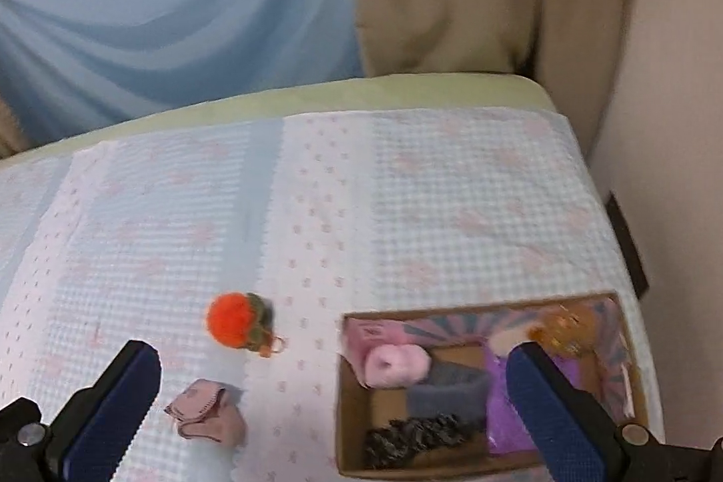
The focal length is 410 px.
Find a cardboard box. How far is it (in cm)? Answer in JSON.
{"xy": [364, 410], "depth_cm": 42.0}
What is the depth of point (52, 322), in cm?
61.4
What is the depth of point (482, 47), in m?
0.74
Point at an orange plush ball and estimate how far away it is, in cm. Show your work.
Pixel: (231, 317)
Edge pixels: (222, 344), (239, 292)
Apparent size = √((239 − 222)² + (344 − 292)²) = 55 px
Physical size ≈ 7.2 cm
Depth = focal length × physical size / apparent size = 410 × 7.2 / 55 = 53.7 cm
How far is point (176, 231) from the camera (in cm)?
67.7
